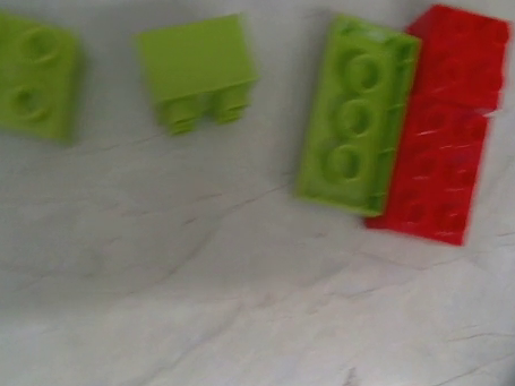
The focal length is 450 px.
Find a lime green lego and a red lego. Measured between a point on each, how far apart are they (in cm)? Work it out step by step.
Lime green lego: at (370, 60), depth ≈ 15.4 cm
Red lego: at (461, 63), depth ≈ 15.3 cm
Offset across the image ≈ 3.1 cm
Depth offset = 15.4 - 15.3 = 0.1 cm
Distance = sqrt(offset across the image^2 + depth offset^2) = sqrt(3.1^2 + 0.1^2) = 3.1 cm
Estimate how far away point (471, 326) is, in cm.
18.4
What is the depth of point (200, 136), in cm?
15.6
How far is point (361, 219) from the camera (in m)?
0.17
